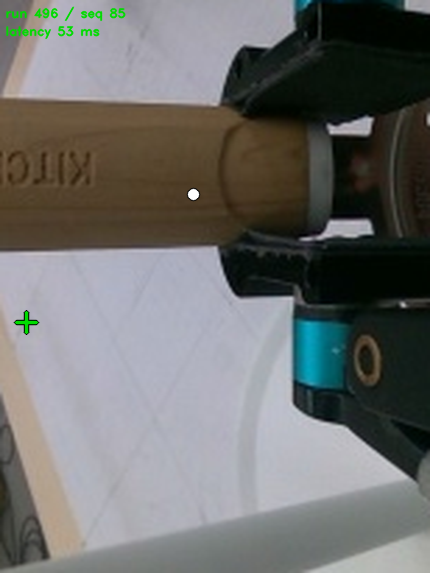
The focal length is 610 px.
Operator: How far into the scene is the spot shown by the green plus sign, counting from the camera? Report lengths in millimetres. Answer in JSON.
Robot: {"result_mm": 565}
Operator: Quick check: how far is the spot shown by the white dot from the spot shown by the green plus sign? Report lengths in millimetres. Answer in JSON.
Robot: {"result_mm": 504}
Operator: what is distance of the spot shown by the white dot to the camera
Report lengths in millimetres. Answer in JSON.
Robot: {"result_mm": 92}
